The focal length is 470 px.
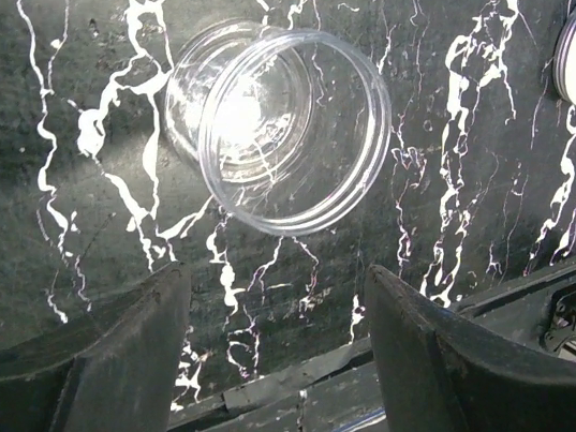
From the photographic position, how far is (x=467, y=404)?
6.7 cm

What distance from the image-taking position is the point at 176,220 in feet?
0.786

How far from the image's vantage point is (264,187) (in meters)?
0.257

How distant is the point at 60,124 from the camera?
0.196 metres

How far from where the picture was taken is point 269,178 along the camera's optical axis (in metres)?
0.257

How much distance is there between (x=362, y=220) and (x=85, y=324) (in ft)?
0.753

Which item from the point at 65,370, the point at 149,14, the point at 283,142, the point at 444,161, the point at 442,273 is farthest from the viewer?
the point at 442,273

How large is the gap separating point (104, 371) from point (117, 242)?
6.34 inches

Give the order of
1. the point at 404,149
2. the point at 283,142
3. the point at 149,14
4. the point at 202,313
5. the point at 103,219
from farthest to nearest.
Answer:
the point at 404,149 > the point at 202,313 > the point at 283,142 > the point at 103,219 > the point at 149,14

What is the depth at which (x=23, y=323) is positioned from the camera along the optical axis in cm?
22.2

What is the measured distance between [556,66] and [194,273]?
288 mm

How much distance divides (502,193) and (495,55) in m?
0.113

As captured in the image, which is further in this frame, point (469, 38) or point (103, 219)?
point (469, 38)

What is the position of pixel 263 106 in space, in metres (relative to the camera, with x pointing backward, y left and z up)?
(-0.237, 0.013, 0.056)

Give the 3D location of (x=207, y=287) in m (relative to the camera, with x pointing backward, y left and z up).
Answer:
(-0.266, 0.046, -0.041)

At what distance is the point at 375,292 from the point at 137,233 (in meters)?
0.144

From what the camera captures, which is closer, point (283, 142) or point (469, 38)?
point (283, 142)

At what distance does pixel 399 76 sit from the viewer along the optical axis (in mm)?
271

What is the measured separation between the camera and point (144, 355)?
0.100m

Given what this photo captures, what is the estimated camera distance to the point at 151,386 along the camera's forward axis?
0.105 m

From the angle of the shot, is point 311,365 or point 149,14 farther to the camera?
point 311,365

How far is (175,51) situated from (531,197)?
316 mm

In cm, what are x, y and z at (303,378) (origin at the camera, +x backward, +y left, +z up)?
(-34.9, -1.1, -12.3)
